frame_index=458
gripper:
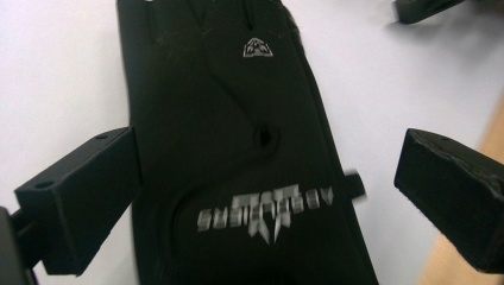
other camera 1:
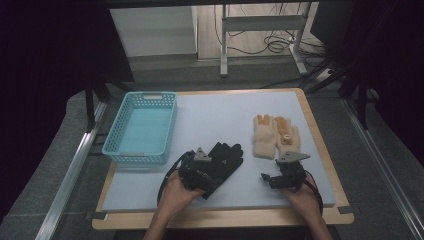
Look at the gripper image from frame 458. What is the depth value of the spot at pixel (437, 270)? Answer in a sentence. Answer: The spot at pixel (437, 270) lies at roughly 5.2 inches from the camera.
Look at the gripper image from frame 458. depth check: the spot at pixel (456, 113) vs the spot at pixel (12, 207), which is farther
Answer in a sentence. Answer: Of the spot at pixel (456, 113) and the spot at pixel (12, 207), the one farther from the camera is the spot at pixel (456, 113).
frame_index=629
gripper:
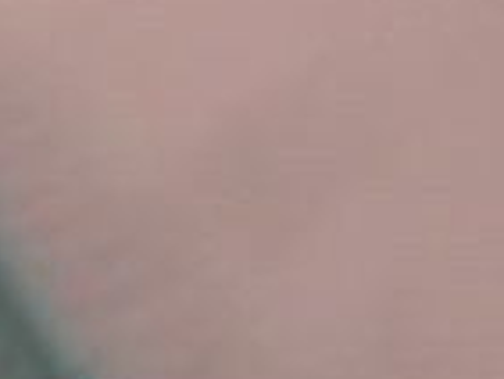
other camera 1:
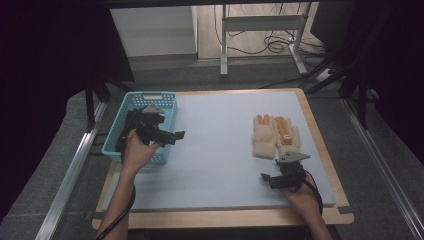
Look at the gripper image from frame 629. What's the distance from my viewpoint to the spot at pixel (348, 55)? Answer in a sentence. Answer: The camera sees the spot at pixel (348, 55) at a depth of 11.0 inches.
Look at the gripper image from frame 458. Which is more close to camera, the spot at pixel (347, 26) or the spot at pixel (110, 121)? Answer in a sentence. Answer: Between the spot at pixel (110, 121) and the spot at pixel (347, 26), the nearer to the camera turns out to be the spot at pixel (110, 121).
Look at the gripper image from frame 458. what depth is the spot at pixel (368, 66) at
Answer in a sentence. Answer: The distance between the lens and the spot at pixel (368, 66) is 6.8 inches.
